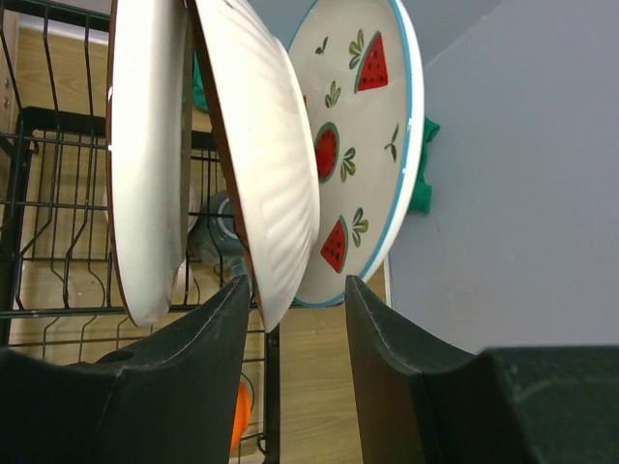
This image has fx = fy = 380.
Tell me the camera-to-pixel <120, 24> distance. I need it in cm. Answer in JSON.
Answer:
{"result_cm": 11.8}
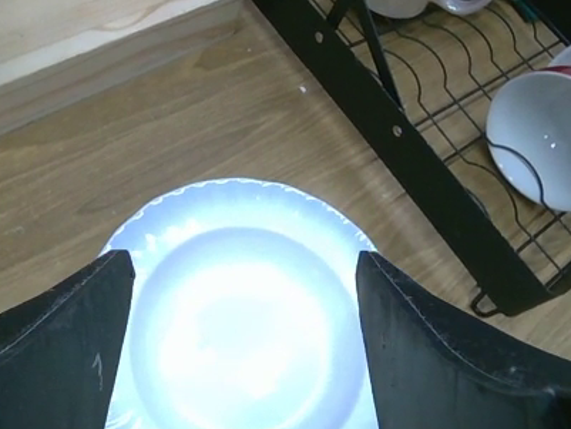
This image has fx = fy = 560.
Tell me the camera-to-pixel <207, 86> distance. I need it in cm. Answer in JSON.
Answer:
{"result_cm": 44.5}
